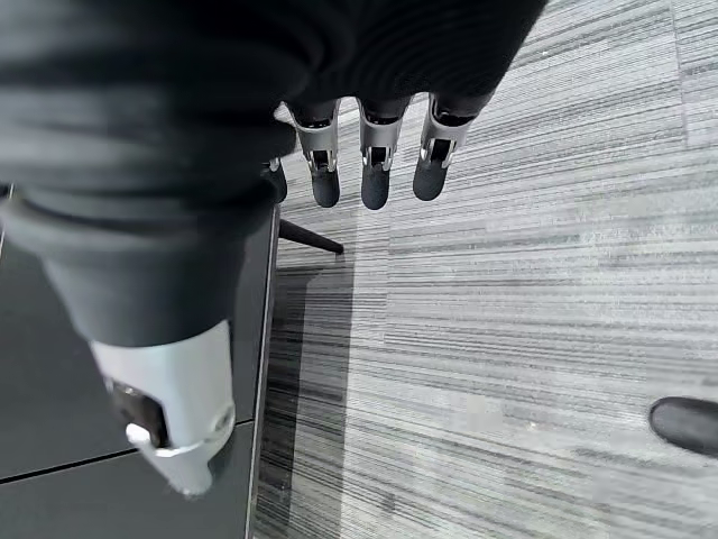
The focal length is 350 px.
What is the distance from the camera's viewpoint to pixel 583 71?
56.7 cm

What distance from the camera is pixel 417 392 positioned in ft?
2.19

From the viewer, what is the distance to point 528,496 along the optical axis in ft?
1.77

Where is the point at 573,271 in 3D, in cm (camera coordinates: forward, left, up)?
(54.0, -35.4, 2.3)

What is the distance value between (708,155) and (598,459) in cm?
43.8

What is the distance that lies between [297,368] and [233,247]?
2.673 feet

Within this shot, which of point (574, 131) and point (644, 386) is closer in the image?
point (644, 386)

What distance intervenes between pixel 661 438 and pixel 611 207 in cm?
32.2

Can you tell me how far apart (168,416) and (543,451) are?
2.023 ft

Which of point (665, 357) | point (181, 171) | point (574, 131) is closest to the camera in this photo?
point (181, 171)

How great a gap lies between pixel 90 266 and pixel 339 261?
2.511 feet

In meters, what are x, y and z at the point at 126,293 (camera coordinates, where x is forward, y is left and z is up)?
(0.062, 0.038, -0.001)

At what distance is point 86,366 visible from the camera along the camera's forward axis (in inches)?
14.96

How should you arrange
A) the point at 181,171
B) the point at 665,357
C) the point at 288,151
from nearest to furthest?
the point at 181,171
the point at 288,151
the point at 665,357

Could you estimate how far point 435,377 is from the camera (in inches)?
25.60

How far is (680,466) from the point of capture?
1.447ft

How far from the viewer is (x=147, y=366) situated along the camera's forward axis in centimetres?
6.8

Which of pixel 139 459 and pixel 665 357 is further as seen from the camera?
pixel 665 357

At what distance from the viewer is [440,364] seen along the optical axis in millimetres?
649

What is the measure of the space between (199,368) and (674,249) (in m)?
0.63

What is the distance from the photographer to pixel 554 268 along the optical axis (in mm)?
555

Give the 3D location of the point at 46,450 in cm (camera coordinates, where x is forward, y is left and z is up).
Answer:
(35.0, 29.4, -16.4)

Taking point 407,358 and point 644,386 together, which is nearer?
point 644,386
